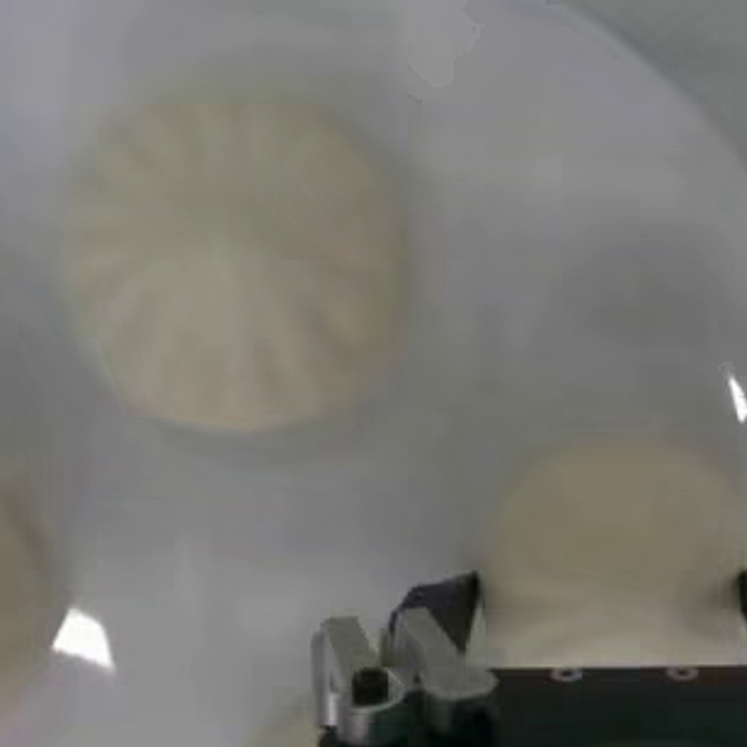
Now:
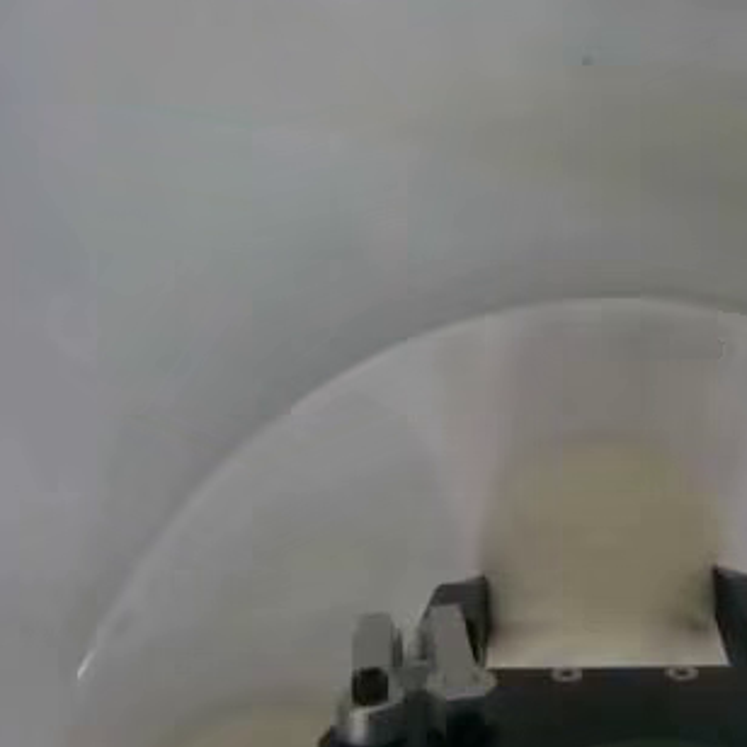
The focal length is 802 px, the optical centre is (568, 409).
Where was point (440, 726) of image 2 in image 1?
on the gripper
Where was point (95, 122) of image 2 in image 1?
out of view
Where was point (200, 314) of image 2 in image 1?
out of view
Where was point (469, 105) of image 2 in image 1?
out of view
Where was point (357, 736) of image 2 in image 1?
on the gripper
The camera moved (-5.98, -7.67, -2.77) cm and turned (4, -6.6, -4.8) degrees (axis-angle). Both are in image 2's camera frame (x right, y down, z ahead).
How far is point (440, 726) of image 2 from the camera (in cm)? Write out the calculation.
Match in image 1: it moves with the camera, so can't triangulate
Depth by eye ≈ 14.8 cm
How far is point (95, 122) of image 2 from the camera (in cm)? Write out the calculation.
Match in image 1: out of view, so can't triangulate
Depth by eye ≈ 22.1 cm
